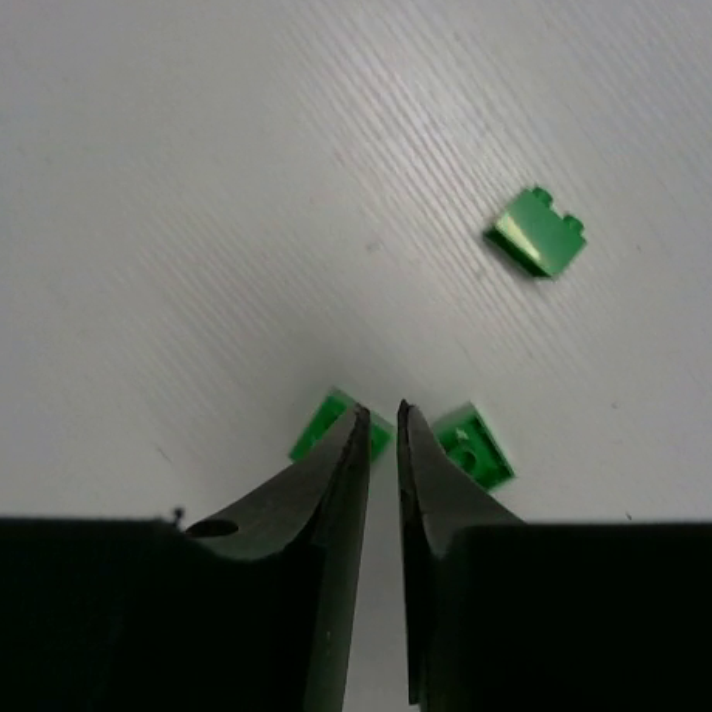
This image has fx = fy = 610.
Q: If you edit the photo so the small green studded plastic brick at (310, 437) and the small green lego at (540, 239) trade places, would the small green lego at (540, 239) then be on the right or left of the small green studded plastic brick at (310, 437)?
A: Left
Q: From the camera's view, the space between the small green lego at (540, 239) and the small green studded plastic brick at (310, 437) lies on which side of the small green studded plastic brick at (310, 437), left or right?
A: Right
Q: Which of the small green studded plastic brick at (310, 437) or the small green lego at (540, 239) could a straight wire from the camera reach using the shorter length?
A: The small green studded plastic brick
